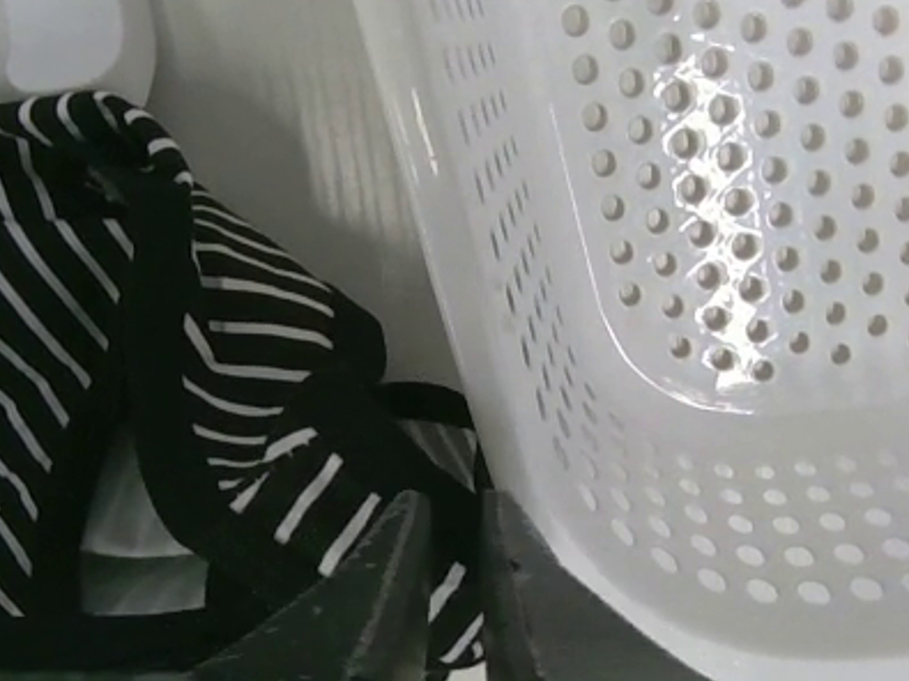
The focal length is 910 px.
Operator: Is the white perforated basket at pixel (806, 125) to your left, gripper-wise? Reply YES or NO.
Robot: NO.
Operator: In the direction the gripper is pointing, how far off is the white perforated basket? A rough figure will do.
Robot: 12cm.
